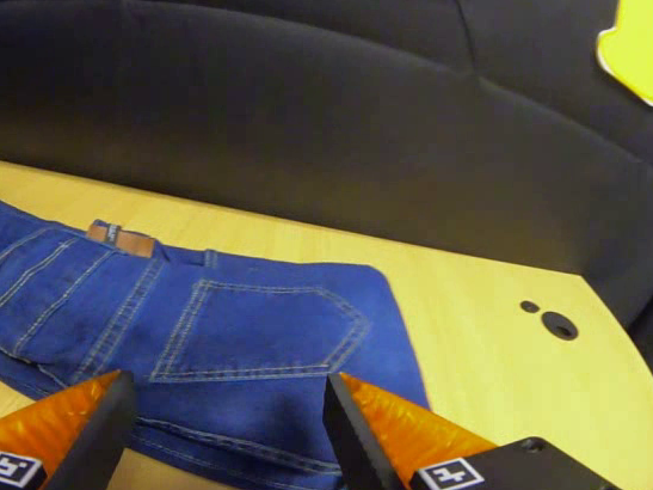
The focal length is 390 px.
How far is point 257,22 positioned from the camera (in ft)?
0.932

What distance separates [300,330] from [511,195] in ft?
1.052

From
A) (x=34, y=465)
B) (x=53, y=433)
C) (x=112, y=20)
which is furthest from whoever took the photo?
(x=112, y=20)

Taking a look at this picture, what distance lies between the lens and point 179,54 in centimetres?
30.1

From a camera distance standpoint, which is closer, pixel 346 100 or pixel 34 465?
pixel 34 465

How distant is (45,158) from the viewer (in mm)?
381

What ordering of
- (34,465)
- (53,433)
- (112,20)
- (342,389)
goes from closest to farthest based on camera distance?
(34,465)
(53,433)
(342,389)
(112,20)

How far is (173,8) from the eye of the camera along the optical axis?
0.267m

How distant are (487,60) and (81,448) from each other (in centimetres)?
41.9

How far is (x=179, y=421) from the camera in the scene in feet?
0.561

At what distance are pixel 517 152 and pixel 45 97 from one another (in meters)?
0.539

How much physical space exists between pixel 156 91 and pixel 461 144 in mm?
321

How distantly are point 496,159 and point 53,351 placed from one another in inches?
17.52

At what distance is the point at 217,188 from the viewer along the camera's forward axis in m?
0.417

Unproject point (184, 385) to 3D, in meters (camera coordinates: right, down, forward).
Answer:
(-0.075, 0.091, 0.191)

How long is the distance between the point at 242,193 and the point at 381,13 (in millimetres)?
265

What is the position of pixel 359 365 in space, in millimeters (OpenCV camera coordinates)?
(24, 83, 227)

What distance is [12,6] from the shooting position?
0.736 ft

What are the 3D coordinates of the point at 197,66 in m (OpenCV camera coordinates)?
(-0.115, -0.194, 0.312)

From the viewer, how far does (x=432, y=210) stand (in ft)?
1.440

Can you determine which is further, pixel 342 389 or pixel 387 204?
pixel 387 204

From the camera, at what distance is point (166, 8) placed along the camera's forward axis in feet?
0.872
